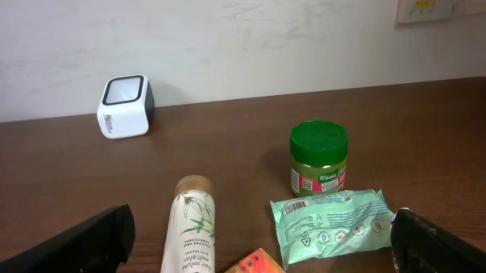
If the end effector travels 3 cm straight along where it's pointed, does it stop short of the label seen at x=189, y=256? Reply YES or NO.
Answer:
YES
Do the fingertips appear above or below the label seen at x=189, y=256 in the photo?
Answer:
above
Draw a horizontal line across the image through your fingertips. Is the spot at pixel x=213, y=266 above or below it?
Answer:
below
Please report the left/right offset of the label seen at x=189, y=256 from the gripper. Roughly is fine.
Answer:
left: 6 cm
